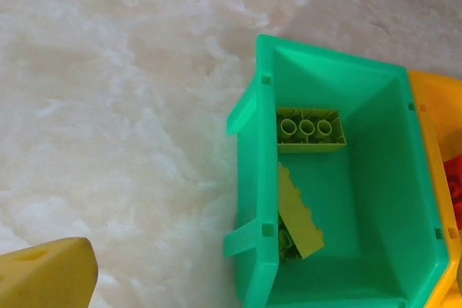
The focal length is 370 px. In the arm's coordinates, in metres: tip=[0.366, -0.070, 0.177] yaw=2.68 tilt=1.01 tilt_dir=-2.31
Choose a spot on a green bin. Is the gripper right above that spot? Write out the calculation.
Green bin: pixel (246, 99)
Going straight down, the gripper lands at: (170, 295)
Offset right in the image ≈ 0.024 m
Offset up in the image ≈ 0.117 m
Image right, in the arm's axes = (cos(yaw), sin(yaw)) = (cos(2.68), sin(2.68)) = (-0.895, 0.445)
Image up, in the arm's axes = (-sin(yaw), cos(yaw)) = (-0.445, -0.895)
Move = offset right · image right + offset up · image up = 0.024 · (-0.895, 0.445) + 0.117 · (-0.445, -0.895) = (-0.074, -0.094) m
Goal = tip + move = (0.366, -0.070) + (-0.074, -0.094) = (0.292, -0.164) m
Length of the move = √((-0.074)² + (-0.094)²) = 0.120 m
Lined up (within 0.02 m)? 0.120 ≥ 0.02, so no
